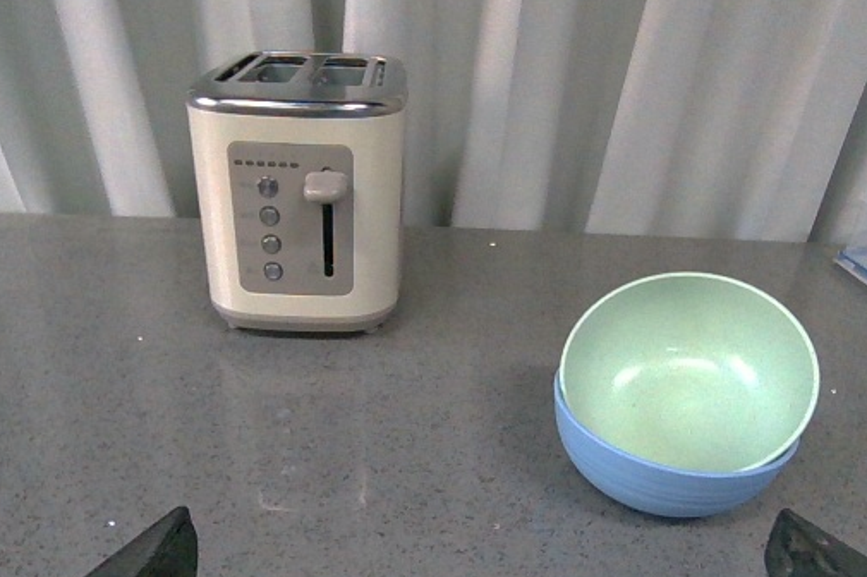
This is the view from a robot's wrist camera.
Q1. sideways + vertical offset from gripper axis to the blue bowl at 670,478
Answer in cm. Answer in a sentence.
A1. The sideways and vertical offset from the gripper's axis to the blue bowl at 670,478 is 12 cm to the right and 14 cm down.

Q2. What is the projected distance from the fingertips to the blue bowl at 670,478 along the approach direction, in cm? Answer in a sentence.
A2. Along where the gripper points, the separation between its tips and the blue bowl at 670,478 is 19 cm.

